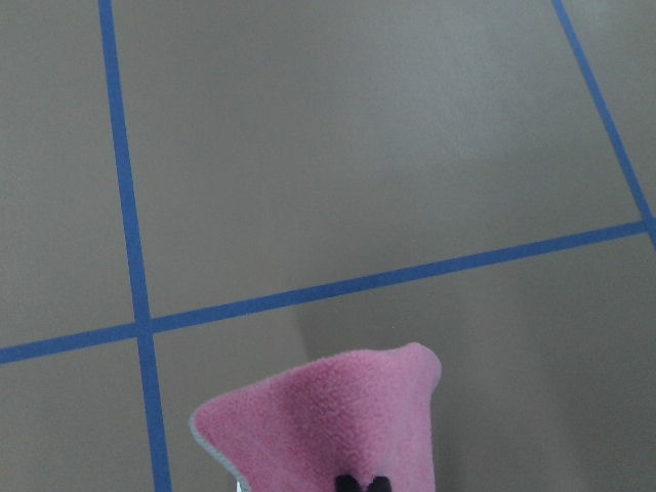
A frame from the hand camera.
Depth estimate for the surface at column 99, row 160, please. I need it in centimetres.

Estimated at 35 centimetres.

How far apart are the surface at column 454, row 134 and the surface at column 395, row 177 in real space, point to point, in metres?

That's roughly 0.07 metres.

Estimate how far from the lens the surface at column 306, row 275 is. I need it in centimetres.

It's about 34 centimetres away.

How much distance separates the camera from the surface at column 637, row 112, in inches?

Around 17 inches.

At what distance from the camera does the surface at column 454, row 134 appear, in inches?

The camera is 15 inches from the surface at column 454, row 134.

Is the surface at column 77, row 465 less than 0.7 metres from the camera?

Yes.

